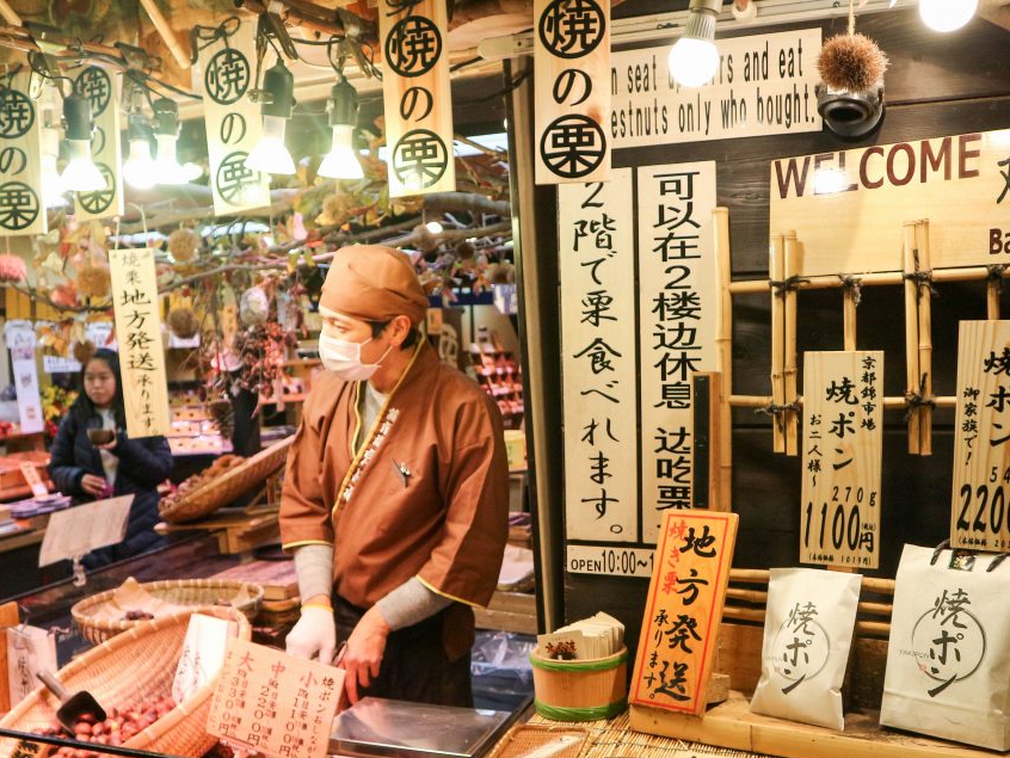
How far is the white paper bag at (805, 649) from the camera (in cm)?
223.6
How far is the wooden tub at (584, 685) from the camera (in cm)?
244.1
